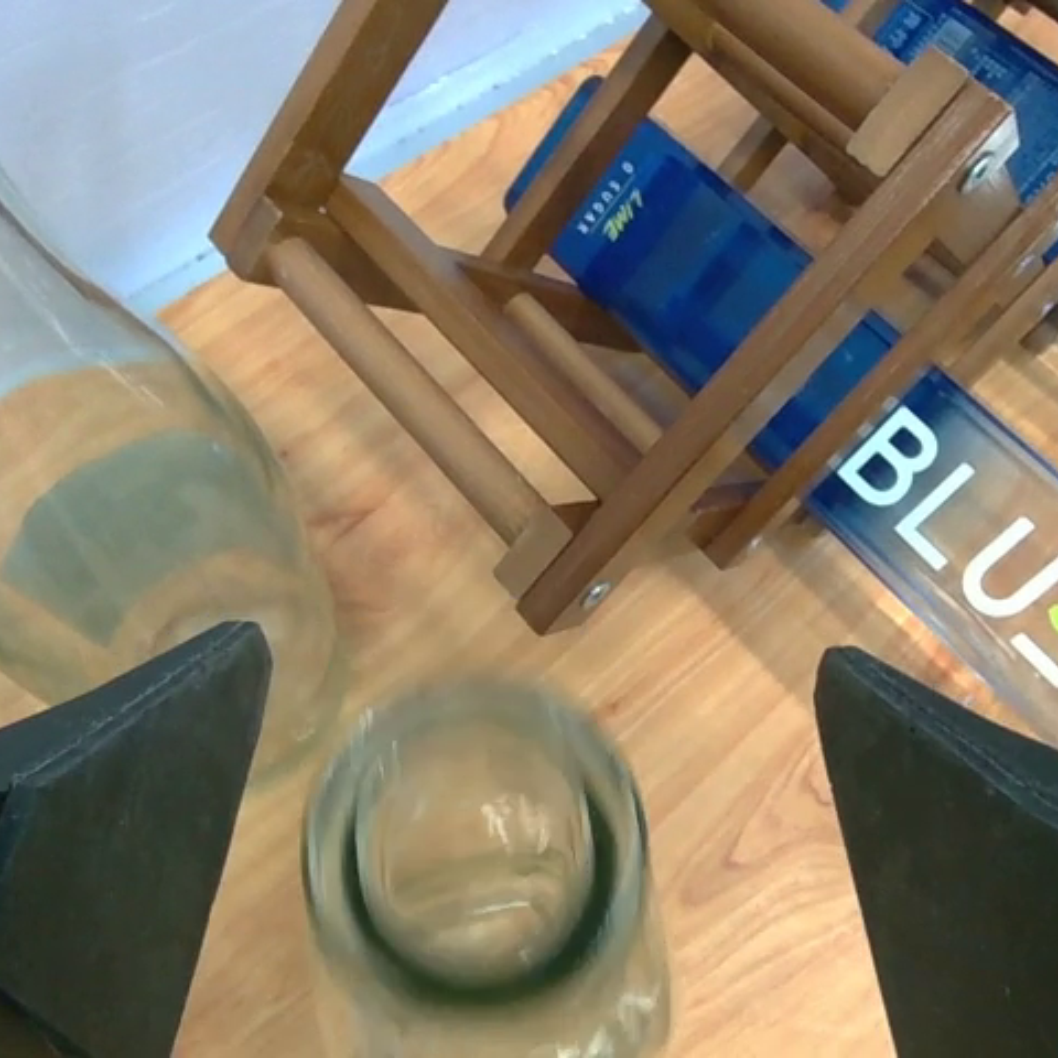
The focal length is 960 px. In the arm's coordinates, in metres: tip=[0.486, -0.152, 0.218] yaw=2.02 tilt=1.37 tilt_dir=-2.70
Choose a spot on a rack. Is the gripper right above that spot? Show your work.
Rack: at (900, 126)
Going straight down, the gripper lands at: (529, 873)
Error right in the picture ≈ 0.056 m
Error up in the picture ≈ 0.077 m
Picture right, in the arm's axes = (cos(yaw), sin(yaw)) = (cos(2.02), sin(2.02)) = (-0.434, 0.901)
Picture up, in the arm's axes = (-sin(yaw), cos(yaw)) = (-0.901, -0.434)
Move = error right · picture right + error up · picture up = 0.056 · (-0.434, 0.901) + 0.077 · (-0.901, -0.434) = (-0.094, 0.017) m
New position = tip + move = (0.486, -0.152) + (-0.094, 0.017) = (0.392, -0.135) m
Distance to move = √((-0.094)² + 0.017²) = 0.096 m
Lined up (within 0.02 m)? 0.096 ≥ 0.02, so no
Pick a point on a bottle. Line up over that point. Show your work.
Bottle: at (483, 920)
Going straight down, the gripper lands at: (529, 873)
Error right in the picture ≈ -0.015 m
Error up in the picture ≈ -0.016 m
Picture right, in the arm's axes = (cos(yaw), sin(yaw)) = (cos(2.02), sin(2.02)) = (-0.434, 0.901)
Picture up, in the arm's axes = (-sin(yaw), cos(yaw)) = (-0.901, -0.434)
Move = error right · picture right + error up · picture up = -0.015 · (-0.434, 0.901) + (-0.016) · (-0.901, -0.434) = (0.021, -0.007) m
New position = tip + move = (0.486, -0.152) + (0.021, -0.007) = (0.507, -0.159) m
Distance to move = √(0.021² + (-0.007)²) = 0.022 m
Lined up already (within 0.02 m)? 0.022 ≥ 0.02, so no
